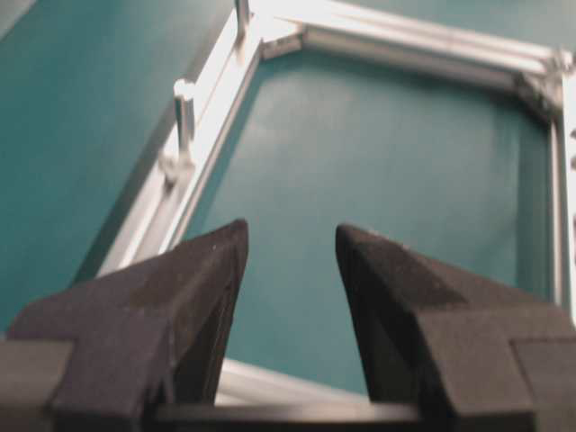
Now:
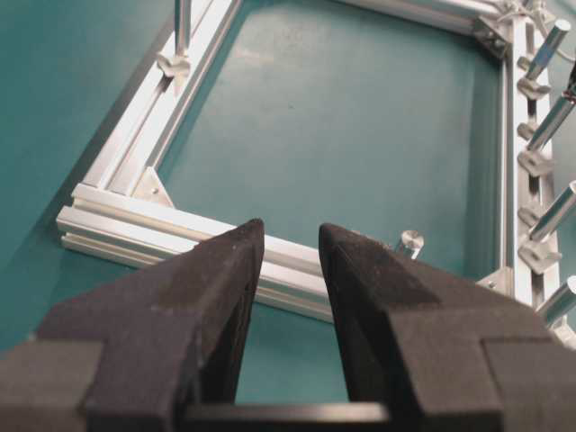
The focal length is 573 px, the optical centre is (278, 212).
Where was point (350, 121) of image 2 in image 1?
[379, 212]
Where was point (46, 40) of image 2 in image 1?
[40, 131]
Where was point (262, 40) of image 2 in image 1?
[278, 115]
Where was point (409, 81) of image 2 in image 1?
[446, 156]
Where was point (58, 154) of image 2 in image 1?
[52, 276]
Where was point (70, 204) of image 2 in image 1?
hidden
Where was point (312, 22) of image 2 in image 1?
[334, 89]
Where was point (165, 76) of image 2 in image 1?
[167, 180]
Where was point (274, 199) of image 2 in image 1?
[294, 321]
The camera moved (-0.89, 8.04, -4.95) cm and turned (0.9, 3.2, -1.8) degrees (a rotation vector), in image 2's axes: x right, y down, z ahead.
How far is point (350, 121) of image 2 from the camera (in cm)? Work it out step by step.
In image 1: (379, 212)
Lens distortion: small
With the camera's turn undone = (379, 212) rotated by (-0.9, -3.2, 1.8) degrees = (346, 224)
Parallax in y = 224 - 121 = 103 px
Pixels from centre = 224 - 212 = 12 px
Depth = (focal length · move down - pixels from centre · move ahead) / parallax = (573 · 8.04 - 12 · (-4.95)) / 103 = (4606.92 - (-59.4)) / 103 = 4666.32 / 103 = 45.3 cm
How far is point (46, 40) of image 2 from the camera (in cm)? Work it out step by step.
In image 1: (40, 131)
Lens distortion: small
With the camera's turn undone = (40, 131) rotated by (-0.9, -3.2, 1.8) degrees = (5, 130)
Parallax in y = 130 - 40 = 90 px
Pixels from centre = 130 - 212 = -82 px
Depth = (focal length · move down - pixels from centre · move ahead) / parallax = (573 · 8.04 - (-82) · (-4.95)) / 90 = (4606.92 - 405.9) / 90 = 4201.02 / 90 = 46.7 cm
